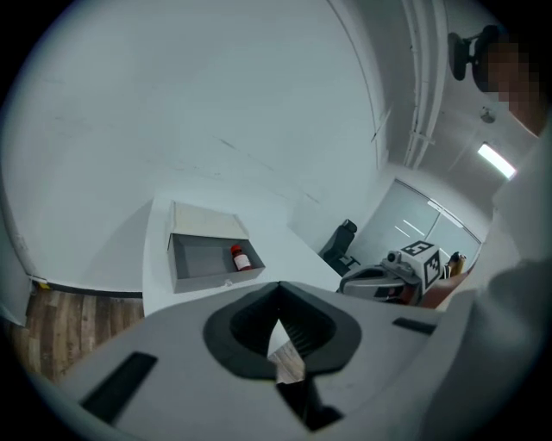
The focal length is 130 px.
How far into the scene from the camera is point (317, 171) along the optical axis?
818 mm

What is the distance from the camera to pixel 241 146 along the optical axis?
0.459m

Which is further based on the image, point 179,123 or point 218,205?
point 218,205

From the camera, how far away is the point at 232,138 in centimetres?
41.6

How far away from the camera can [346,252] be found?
2.122m

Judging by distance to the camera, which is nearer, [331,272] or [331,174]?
[331,272]

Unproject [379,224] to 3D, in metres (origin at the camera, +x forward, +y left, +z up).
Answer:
(1.851, -1.724, -0.072)

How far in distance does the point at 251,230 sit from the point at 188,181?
31.9 cm

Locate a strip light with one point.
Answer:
(496, 161)

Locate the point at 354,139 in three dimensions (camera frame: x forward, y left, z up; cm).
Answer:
(83.0, -59.8, 63.3)

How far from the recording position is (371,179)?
1.566 meters

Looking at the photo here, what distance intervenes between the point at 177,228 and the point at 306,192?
79.0cm

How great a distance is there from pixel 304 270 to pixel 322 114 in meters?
0.791

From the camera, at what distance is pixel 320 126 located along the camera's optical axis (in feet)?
1.978

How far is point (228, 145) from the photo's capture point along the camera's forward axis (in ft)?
1.404

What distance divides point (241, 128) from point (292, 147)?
279 mm

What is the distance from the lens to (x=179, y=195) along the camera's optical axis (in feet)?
1.362

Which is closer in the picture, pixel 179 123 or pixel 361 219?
pixel 179 123
